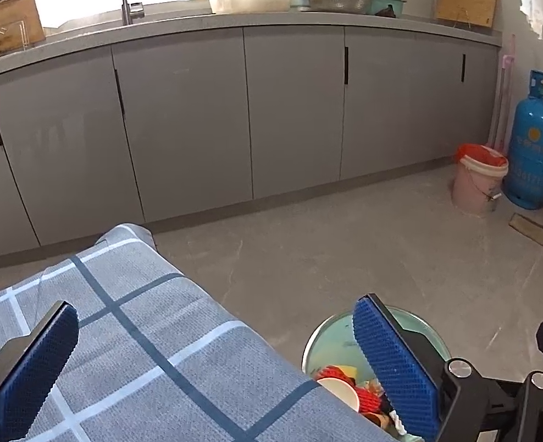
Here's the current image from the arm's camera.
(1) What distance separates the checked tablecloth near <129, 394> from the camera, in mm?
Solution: 258mm
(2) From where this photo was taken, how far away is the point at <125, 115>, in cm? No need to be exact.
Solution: 96cm
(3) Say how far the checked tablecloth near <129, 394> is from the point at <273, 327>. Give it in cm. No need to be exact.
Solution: 70cm
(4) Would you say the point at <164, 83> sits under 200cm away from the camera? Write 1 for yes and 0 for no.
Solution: 1
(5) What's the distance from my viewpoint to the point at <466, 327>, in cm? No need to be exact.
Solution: 89cm
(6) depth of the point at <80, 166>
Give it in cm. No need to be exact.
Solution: 98cm
